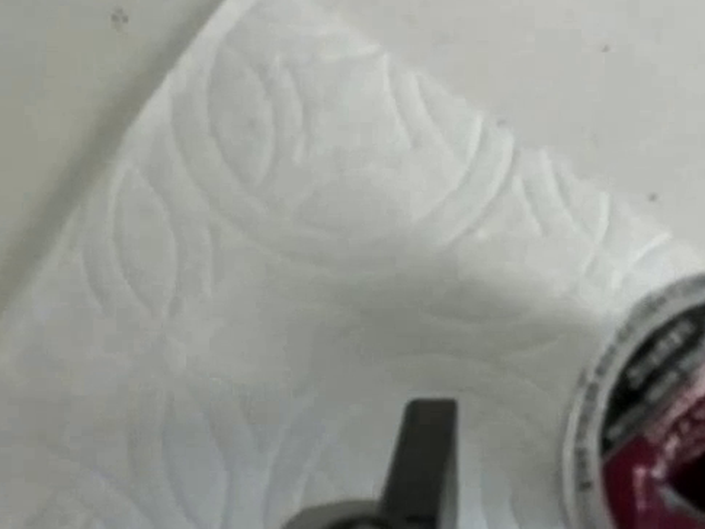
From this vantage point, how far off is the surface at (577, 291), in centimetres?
It's 18.3 cm away.

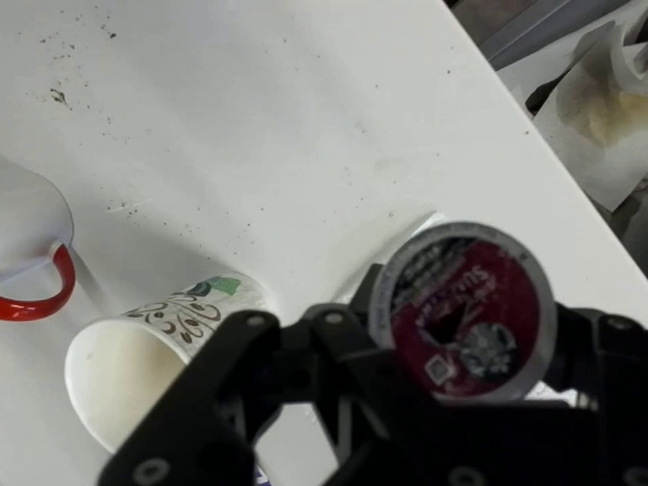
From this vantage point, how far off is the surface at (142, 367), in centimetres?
It's 30.9 cm away.

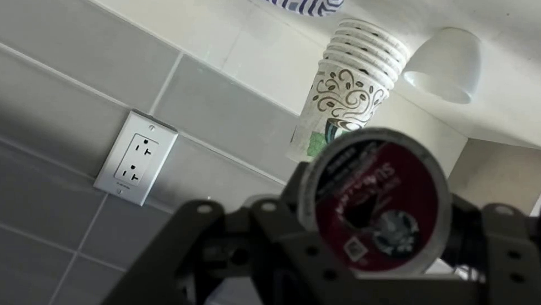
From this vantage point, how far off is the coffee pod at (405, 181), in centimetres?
It's 13.9 cm away.

